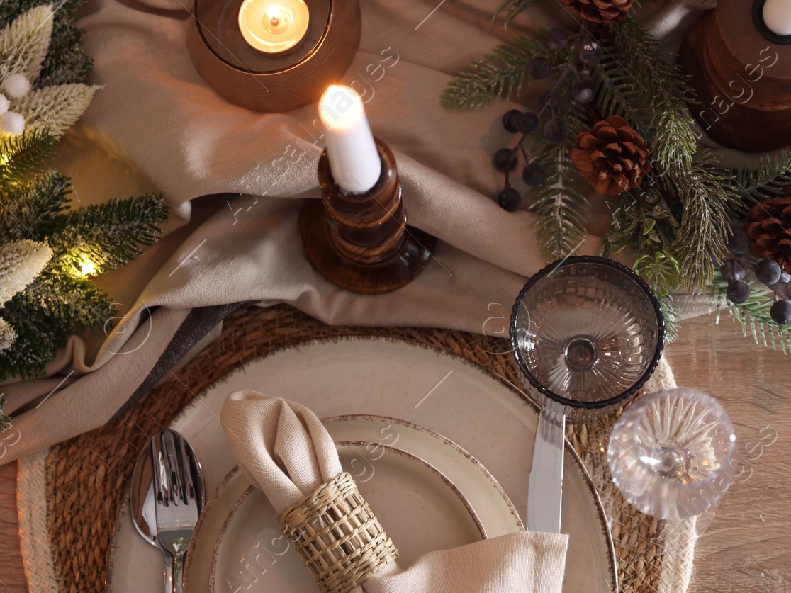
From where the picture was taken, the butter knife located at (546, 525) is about 93 cm away.
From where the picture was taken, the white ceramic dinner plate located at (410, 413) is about 96 cm away.
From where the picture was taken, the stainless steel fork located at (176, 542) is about 95 cm away.
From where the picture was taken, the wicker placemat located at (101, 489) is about 97 cm away.
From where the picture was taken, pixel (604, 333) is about 96 cm away.
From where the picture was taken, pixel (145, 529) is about 96 cm away.
